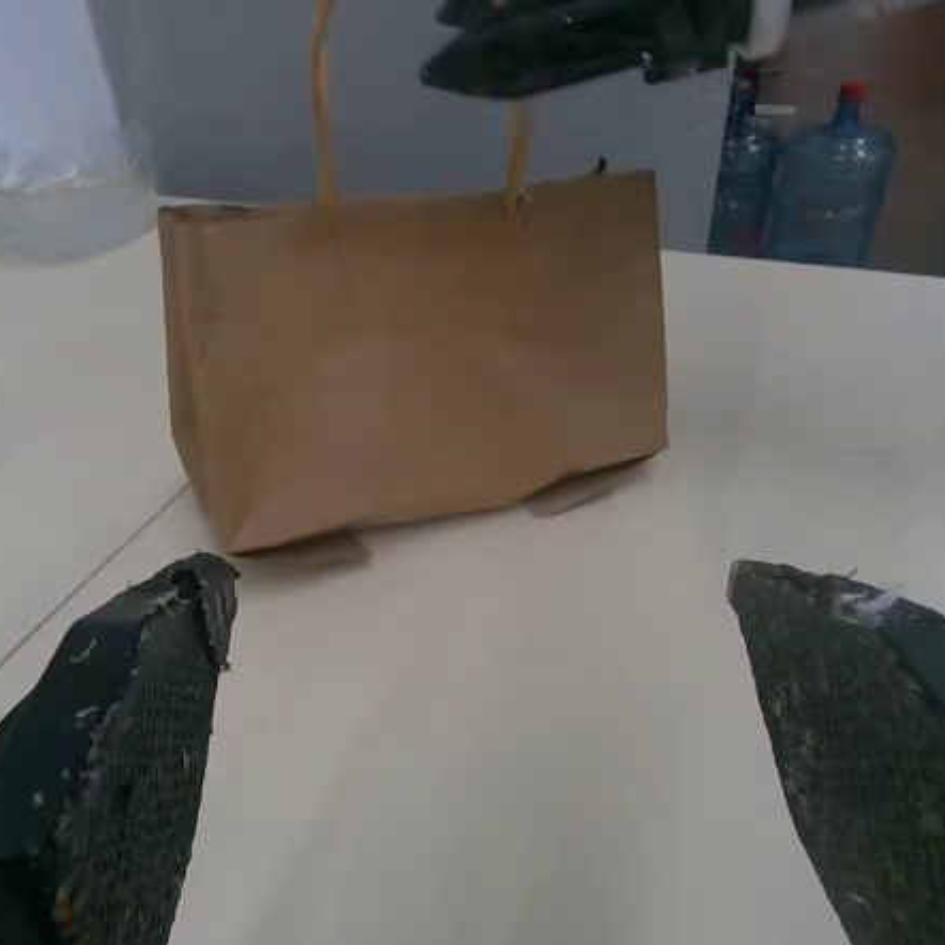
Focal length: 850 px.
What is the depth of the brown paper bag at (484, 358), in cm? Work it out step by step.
True span ≈ 20.2 cm
Edge pixels: (169, 382), (662, 346)
Span in pixels = √((662 - 169)² + (382 - 346)²) = 494 px
Distance = focal length × true span / span in pixels = 850 × 20.2 / 494 = 34.8 cm
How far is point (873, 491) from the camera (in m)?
0.370
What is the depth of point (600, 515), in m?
0.371
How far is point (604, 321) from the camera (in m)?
0.350
